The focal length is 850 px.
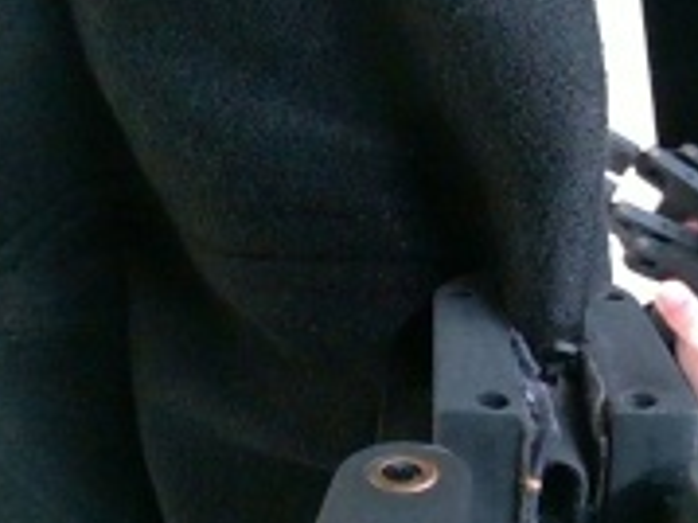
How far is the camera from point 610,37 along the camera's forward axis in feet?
2.00

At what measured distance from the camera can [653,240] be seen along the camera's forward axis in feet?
1.41

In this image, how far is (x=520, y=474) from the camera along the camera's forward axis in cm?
8.1

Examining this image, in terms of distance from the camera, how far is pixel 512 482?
0.08 metres

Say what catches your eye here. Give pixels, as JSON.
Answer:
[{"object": "black fabric", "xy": [274, 189]}]

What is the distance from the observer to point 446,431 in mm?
82

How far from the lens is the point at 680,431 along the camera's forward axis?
7.8 centimetres
